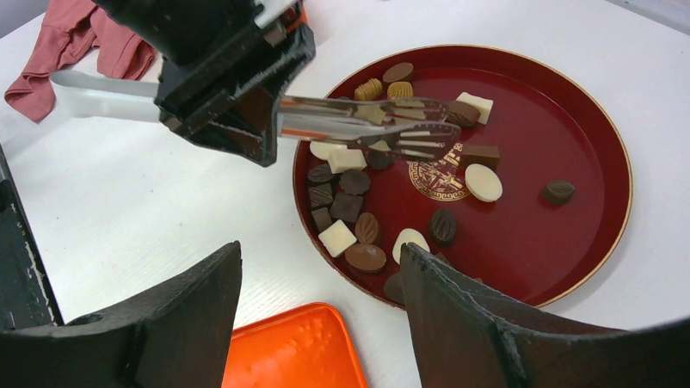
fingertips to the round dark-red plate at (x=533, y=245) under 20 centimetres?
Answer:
no
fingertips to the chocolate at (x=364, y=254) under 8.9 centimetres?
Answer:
no
